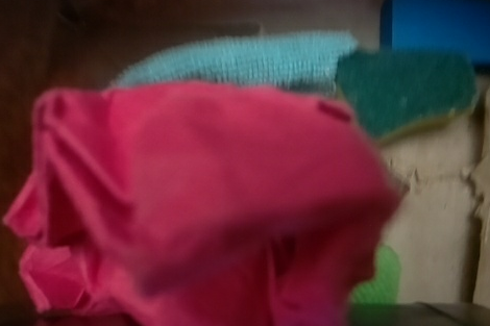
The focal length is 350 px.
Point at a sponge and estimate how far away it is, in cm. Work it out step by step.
Location: (399, 92)
Endpoints: (340, 95), (478, 95)
Size in the image = 478 − 340 = 138 px
Physical size ≈ 5.9 cm
Distance from the camera = focal length × physical size / size in the image = 350 × 5.9 / 138 = 15.0 cm
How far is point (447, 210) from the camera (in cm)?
16.5
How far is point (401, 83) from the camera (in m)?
0.140
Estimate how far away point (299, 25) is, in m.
0.172
